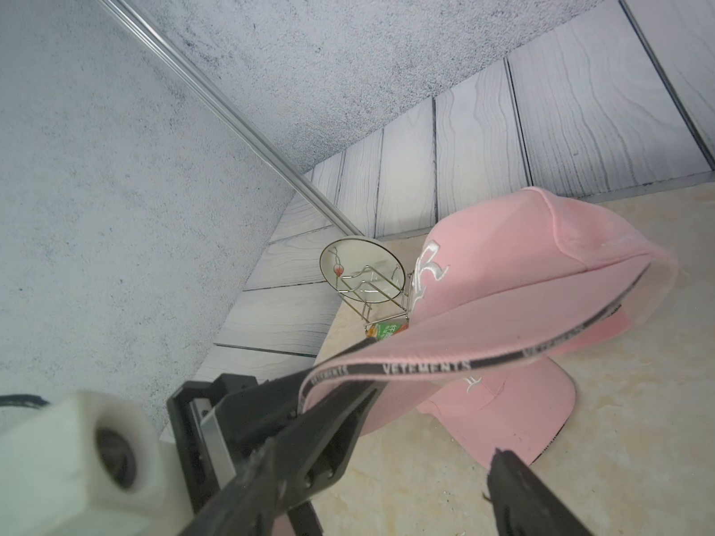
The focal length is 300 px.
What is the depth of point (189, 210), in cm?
64.1
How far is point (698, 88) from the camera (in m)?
0.339
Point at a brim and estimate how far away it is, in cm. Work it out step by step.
Pixel: (518, 423)
Edge pixels: (456, 440), (575, 396)
Size in pixels = sqrt((575 - 456)^2 + (440 - 396)^2) = 127 px
Physical size: about 16.5 cm
Distance from the camera = focal length * physical size / size in pixels = 300 * 16.5 / 127 = 39.0 cm
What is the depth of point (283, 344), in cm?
75.9
